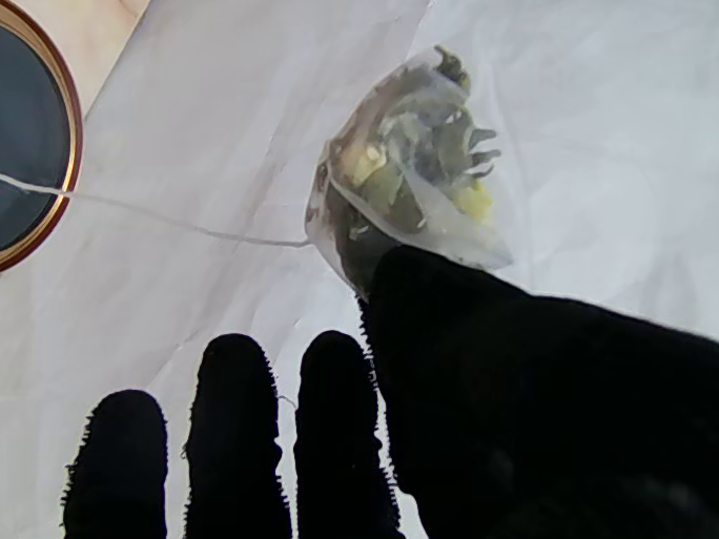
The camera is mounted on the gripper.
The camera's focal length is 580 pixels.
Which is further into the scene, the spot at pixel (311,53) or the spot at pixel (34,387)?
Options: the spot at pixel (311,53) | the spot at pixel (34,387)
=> the spot at pixel (311,53)
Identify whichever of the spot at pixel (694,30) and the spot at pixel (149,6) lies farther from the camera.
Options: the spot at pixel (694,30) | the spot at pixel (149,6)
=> the spot at pixel (149,6)
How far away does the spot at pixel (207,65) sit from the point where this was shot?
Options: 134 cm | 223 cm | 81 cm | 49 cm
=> 49 cm
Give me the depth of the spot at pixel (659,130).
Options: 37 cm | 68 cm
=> 37 cm
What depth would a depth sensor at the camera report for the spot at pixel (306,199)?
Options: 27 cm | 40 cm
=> 40 cm
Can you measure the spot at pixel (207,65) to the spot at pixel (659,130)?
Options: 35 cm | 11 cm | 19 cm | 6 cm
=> 35 cm
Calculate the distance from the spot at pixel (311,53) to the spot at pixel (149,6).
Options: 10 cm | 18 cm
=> 18 cm
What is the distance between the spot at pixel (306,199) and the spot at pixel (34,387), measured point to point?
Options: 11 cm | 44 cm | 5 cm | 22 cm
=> 22 cm
